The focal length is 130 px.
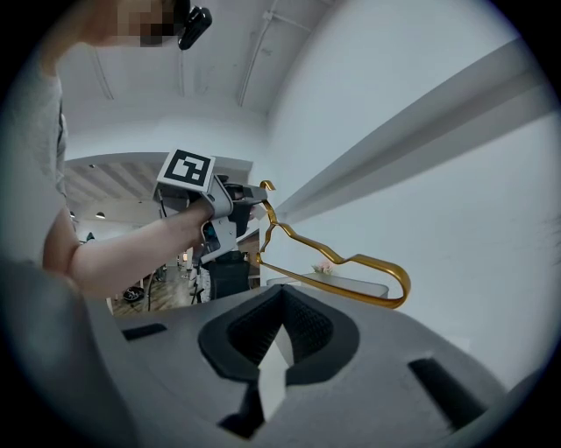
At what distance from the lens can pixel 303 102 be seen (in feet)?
2.594

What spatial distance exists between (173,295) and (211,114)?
376.1cm

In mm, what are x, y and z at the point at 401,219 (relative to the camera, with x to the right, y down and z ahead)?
(454, -4, 400)

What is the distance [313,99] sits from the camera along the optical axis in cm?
68.0

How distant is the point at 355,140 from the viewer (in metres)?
0.425

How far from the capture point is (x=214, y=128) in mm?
1376

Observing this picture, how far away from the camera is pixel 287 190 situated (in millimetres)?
987

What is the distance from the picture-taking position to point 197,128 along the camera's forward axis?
129.0 centimetres

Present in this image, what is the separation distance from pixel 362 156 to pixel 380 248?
40.4 centimetres

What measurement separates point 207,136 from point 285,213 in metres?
1.349

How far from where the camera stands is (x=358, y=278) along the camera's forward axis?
0.559 meters

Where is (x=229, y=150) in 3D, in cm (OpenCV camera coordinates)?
(-62.6, -82.5, 140.2)

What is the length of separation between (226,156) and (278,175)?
0.716 metres

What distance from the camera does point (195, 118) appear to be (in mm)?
1298

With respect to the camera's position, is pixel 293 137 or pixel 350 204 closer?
pixel 350 204

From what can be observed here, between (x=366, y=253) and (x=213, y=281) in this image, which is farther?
(x=213, y=281)

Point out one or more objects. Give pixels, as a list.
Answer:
- hanger [356, 262]

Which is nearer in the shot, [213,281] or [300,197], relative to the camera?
[300,197]
